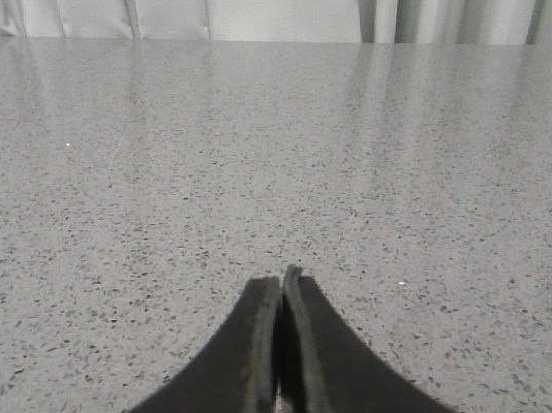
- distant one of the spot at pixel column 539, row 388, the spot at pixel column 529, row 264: spot at pixel column 529, row 264
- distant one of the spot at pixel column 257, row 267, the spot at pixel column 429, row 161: spot at pixel column 429, row 161
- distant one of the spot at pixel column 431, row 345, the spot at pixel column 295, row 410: spot at pixel column 431, row 345
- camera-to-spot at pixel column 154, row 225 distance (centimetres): 26.7
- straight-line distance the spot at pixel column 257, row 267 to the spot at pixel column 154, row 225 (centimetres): 6.6
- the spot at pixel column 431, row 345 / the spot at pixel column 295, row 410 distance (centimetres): 12.3
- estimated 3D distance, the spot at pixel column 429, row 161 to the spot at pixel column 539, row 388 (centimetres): 18.6
